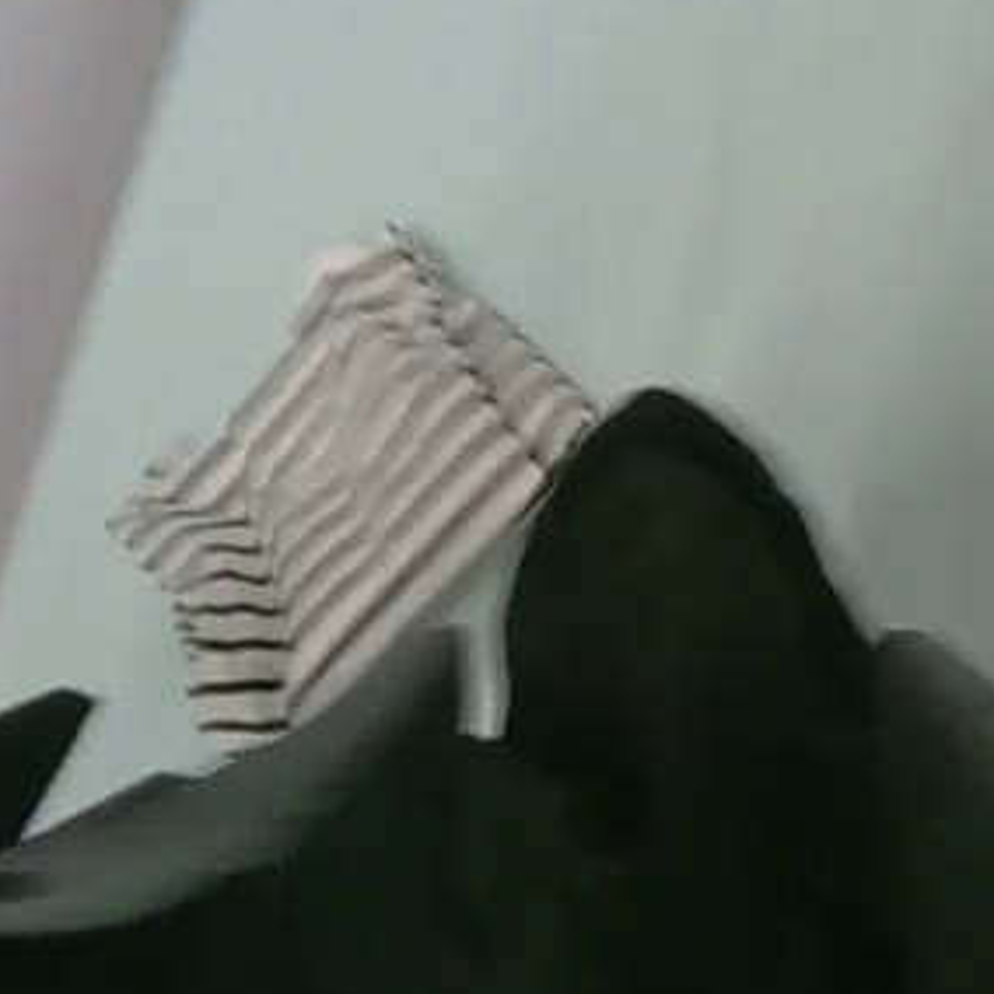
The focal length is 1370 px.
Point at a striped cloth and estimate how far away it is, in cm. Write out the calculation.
Position in the image: (411, 425)
Opposite edges: (189, 651), (489, 310)
Size in the image = sqrt((489 - 189)^2 + (651 - 310)^2) = 454 px
True size ≈ 21.2 cm
Distance from the camera = focal length * true size / size in the image = 1370 * 21.2 / 454 = 64.0 cm
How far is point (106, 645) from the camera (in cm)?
70.5
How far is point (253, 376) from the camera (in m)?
0.689
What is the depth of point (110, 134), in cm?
85.6
